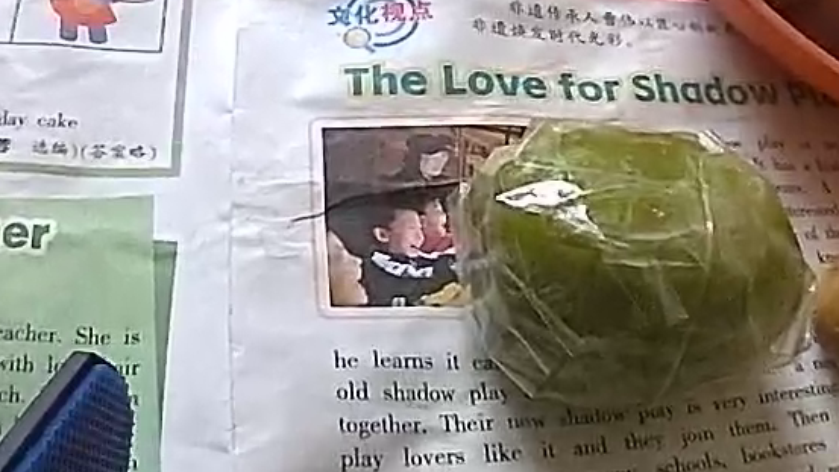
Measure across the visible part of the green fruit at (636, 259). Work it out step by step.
True span ≈ 4.1 cm
Endpoints: (636, 129), (636, 402)
Span in the image = 402 - 129 = 273 px
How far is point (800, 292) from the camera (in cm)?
13.9
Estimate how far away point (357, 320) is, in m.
0.149
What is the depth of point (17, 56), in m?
0.162
